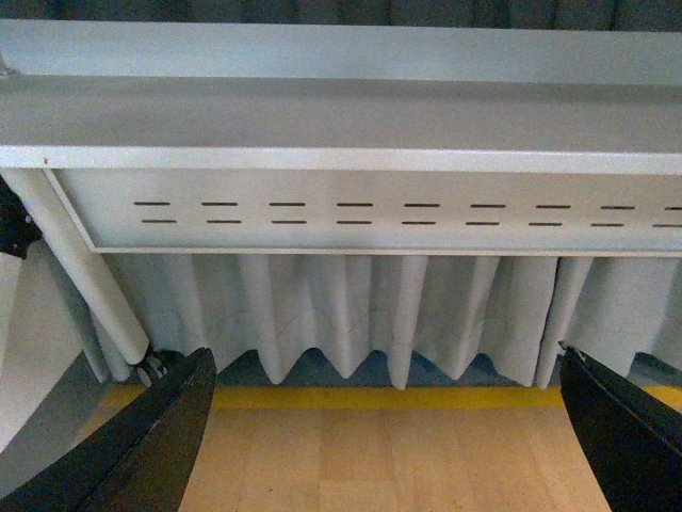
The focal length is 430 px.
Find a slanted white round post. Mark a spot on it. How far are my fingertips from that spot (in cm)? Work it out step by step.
Where the fingertips would meet: pixel (377, 351), depth ≈ 10.2 cm
Slanted white round post: pixel (90, 277), depth ≈ 58.8 cm
Forward = object depth - fingertip depth = 58.8 - 10.2 = 48.6 cm
Right of the fingertips ≈ -35.8 cm
Down from the fingertips ≈ 0.1 cm
Distance = √(forward² + right² + down²) = √(48.6² + (-35.8)² + 0.1²) = 60.4 cm
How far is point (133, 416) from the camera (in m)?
0.07
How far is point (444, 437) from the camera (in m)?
0.74
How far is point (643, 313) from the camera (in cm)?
73.7
